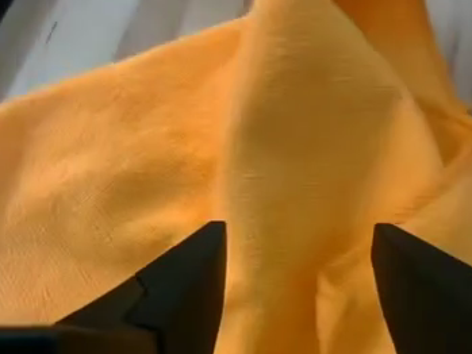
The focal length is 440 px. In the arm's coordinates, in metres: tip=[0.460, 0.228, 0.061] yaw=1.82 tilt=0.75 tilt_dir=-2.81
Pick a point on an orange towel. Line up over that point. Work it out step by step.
Orange towel: at (306, 165)
Spot straight below the gripper: (308, 273)
Error right in the image ≈ 0.001 m
Error up in the image ≈ 0.037 m
Image right, in the arm's axes = (cos(yaw), sin(yaw)) = (cos(1.82), sin(1.82)) = (-0.247, 0.969)
Image up, in the arm's axes = (-sin(yaw), cos(yaw)) = (-0.969, -0.247)
Move = error right * image right + error up * image up = 0.001 * (-0.247, 0.969) + 0.037 * (-0.969, -0.247) = (-0.036, -0.008) m
New position = tip + move = (0.460, 0.228) + (-0.036, -0.008) = (0.424, 0.220) m
Distance to move = sqrt((-0.036)^2 + (-0.008)^2) = 0.037 m
Lined up already (within 0.02 m)? 0.037 >= 0.02, so no
